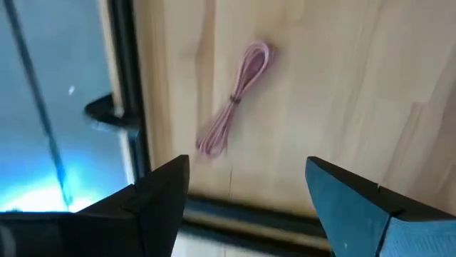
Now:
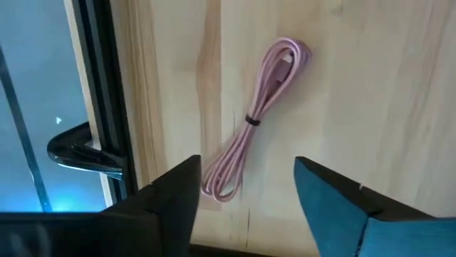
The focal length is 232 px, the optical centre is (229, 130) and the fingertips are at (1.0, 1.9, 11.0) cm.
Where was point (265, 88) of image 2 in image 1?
[244, 76]
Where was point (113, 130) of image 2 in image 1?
[132, 98]
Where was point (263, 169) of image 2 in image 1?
[242, 136]
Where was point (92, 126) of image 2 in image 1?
[115, 95]
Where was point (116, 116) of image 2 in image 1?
[135, 86]
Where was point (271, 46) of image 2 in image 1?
[249, 46]
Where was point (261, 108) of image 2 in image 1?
[241, 90]
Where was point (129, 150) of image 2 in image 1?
[142, 113]
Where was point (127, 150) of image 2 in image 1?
[141, 113]
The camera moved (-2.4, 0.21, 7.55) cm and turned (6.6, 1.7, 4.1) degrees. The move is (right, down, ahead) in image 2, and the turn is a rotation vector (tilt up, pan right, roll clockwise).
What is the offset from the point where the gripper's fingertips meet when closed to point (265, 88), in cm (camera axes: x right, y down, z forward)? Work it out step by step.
Match in image 1: (244, 76)
Lens distortion: small
With the camera's turn undone = (244, 76) rotated by (-6.6, -1.7, -4.1) degrees = (234, 103)
Disparity in x = 234 - 265 = -31 px
Pixels from centre = 234 - 229 = 5 px
Depth = (focal length * move right - pixels from centre * move ahead) / disparity = (232 * (-2.4) - 5 * 7.55) / (-31) = (-556.8 - 37.75) / (-31) = -594.55 / (-31) = 19.2 cm
Right of the camera = (x - centre x) * depth / focal length = (265 - 229) * 19.2 / 232 = 3.0 cm
Down from the camera = (y - centre y) * depth / focal length = (88 - 130) * 19.2 / 232 = -3.5 cm
Offset = (right, down, depth) - fingertips = (3.0, -3.5, 19.2) - (1.0, 1.9, 11.0) = (2.0, -5.4, 8.2) cm
Between the fingers? no
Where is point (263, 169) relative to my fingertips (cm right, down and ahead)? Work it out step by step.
Match in image 1: (242, 136)
Lens distortion: small
With the camera's turn undone = (242, 136) rotated by (-6.6, -1.7, -4.1) degrees = (237, 162)
Disparity in x = 237 - 263 = -26 px
Pixels from centre = 237 - 229 = 8 px
Depth = (focal length * move right - pixels from centre * move ahead) / disparity = (232 * (-2.4) - 8 * 7.55) / (-26) = (-556.8 - 60.4) / (-26) = -617.2 / (-26) = 23.7 cm
Right of the camera = (x - centre x) * depth / focal length = (263 - 229) * 23.7 / 232 = 3.5 cm
Down from the camera = (y - centre y) * depth / focal length = (169 - 130) * 23.7 / 232 = 4.0 cm
Offset = (right, down, depth) - fingertips = (3.5, 4.0, 23.7) - (1.0, 1.9, 11.0) = (2.5, 2.1, 12.7) cm
Between the fingers? no
